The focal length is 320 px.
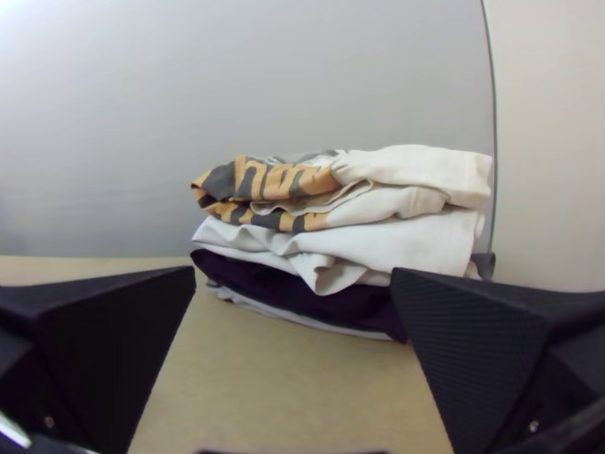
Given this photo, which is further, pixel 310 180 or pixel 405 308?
pixel 310 180

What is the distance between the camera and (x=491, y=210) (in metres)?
0.715

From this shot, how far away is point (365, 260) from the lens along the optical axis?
269 millimetres

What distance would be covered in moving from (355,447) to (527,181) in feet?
2.223

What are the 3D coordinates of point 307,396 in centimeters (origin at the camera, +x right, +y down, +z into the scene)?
(0.5, 14.7, 24.3)

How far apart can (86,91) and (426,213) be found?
0.747 metres

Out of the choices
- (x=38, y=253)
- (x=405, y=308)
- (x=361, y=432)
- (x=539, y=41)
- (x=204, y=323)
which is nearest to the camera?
(x=405, y=308)

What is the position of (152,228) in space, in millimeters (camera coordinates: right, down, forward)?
(-345, 9, 668)

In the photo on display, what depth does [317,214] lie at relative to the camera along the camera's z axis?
12.23 inches

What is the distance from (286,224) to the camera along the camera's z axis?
0.322 metres

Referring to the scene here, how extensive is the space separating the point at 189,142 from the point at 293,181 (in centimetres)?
41.0

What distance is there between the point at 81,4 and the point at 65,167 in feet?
1.388

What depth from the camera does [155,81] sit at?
57.4cm

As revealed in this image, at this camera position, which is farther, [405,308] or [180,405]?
[180,405]

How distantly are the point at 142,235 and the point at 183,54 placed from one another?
1.384 ft

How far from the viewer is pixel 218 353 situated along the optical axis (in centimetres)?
30.0

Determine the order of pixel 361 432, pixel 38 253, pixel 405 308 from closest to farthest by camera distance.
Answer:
pixel 405 308, pixel 361 432, pixel 38 253

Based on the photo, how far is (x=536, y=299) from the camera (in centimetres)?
5.0

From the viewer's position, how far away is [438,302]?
0.253 feet

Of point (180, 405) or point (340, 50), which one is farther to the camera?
point (340, 50)

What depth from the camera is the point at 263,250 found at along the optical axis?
1.105ft

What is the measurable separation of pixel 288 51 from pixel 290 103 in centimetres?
11.4

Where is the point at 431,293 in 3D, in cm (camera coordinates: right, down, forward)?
(3.5, 1.9, 8.0)
